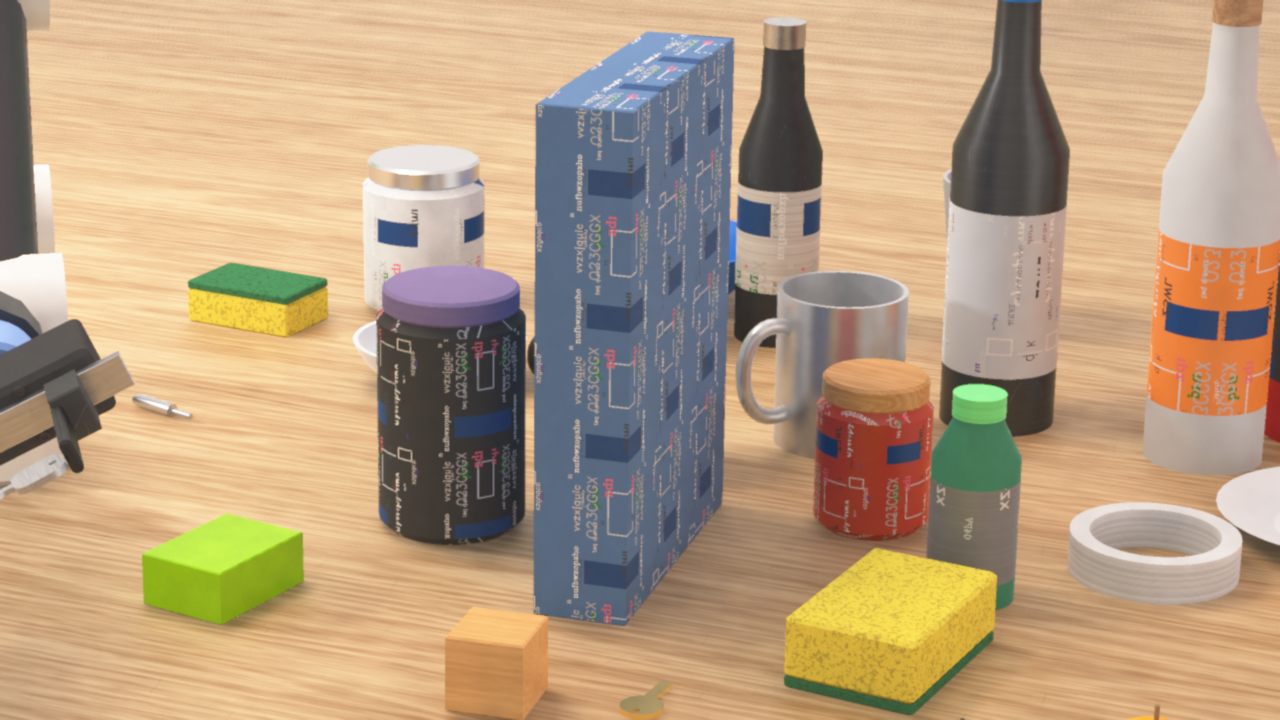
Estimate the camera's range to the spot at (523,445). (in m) 1.73
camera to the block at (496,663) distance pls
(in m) 1.48
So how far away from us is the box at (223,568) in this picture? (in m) 1.59
